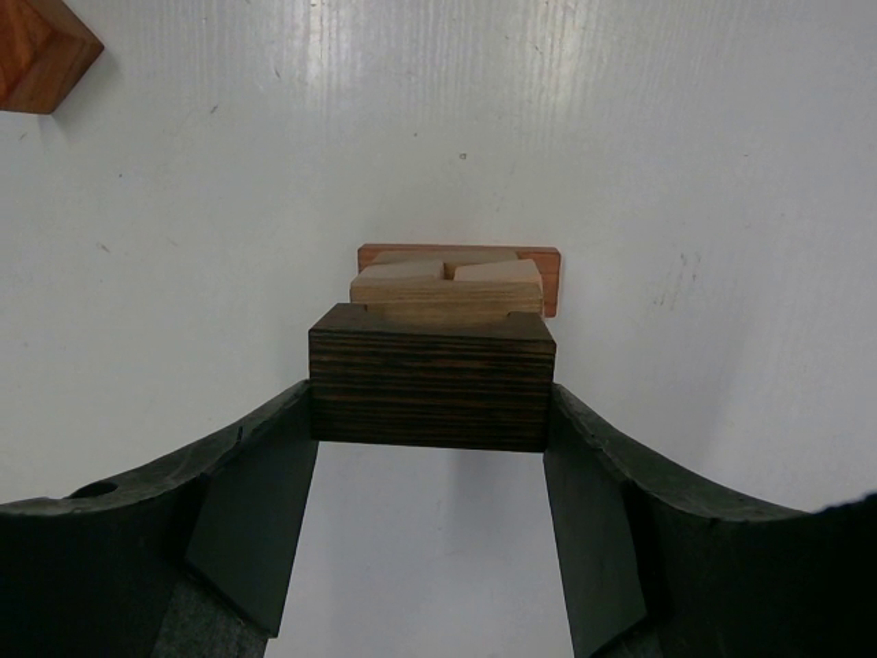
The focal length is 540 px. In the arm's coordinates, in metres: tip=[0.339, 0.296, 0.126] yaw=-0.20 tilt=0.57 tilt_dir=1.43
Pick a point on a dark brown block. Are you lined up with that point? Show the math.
Dark brown block: at (432, 384)
Going straight down, the gripper lands at: (430, 392)
Error right in the image ~ 0.002 m
Error up in the image ~ 0.006 m
Image right, in the arm's axes = (cos(yaw), sin(yaw)) = (cos(-0.20), sin(-0.20)) = (0.980, -0.199)
Image up, in the arm's axes = (-sin(yaw), cos(yaw)) = (0.199, 0.980)
Move = error right * image right + error up * image up = 0.002 * (0.980, -0.199) + 0.006 * (0.199, 0.980) = (0.003, 0.005) m
Target = tip + move = (0.339, 0.296) + (0.003, 0.005) = (0.342, 0.301) m
Length of the move = sqrt(0.003**2 + 0.005**2) = 0.006 m
Lined up (within 0.02 m)? 0.006 < 0.02, so yes
